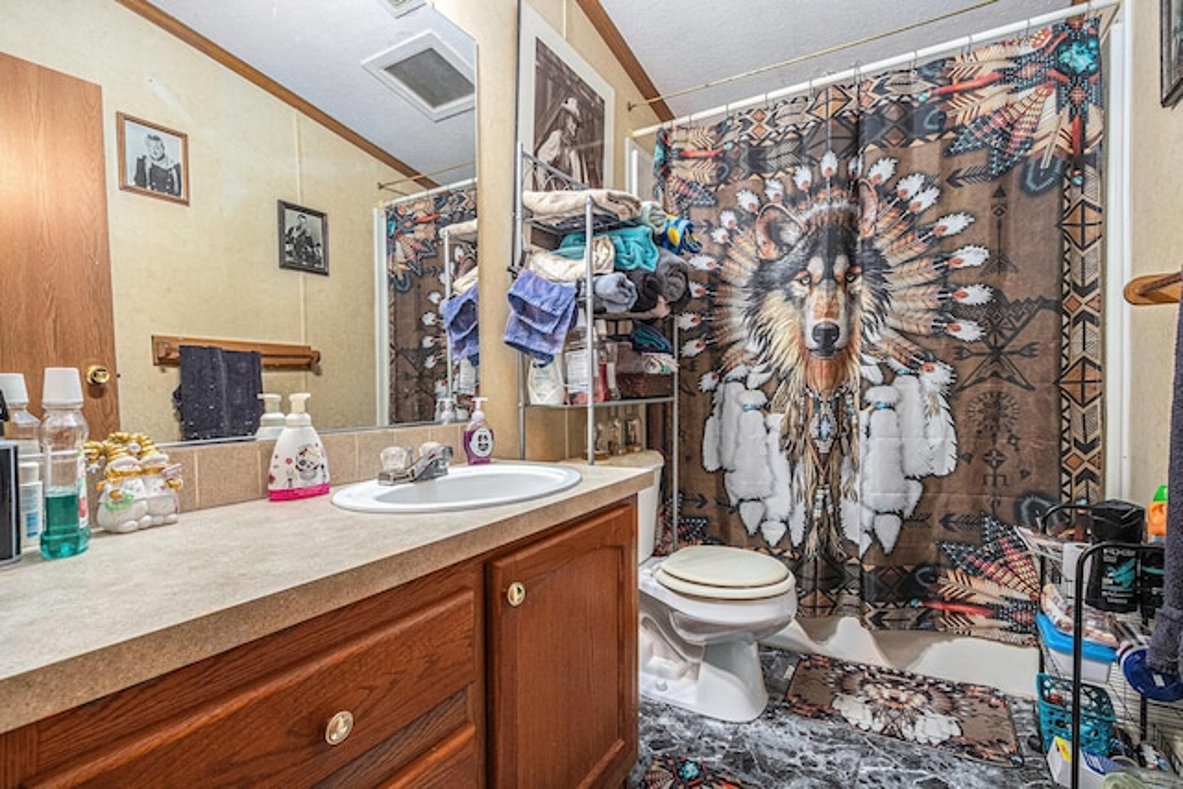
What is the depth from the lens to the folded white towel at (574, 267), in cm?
165.5
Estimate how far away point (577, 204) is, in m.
1.619
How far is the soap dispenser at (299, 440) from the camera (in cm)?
102.0
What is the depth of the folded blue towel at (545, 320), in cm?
157.4
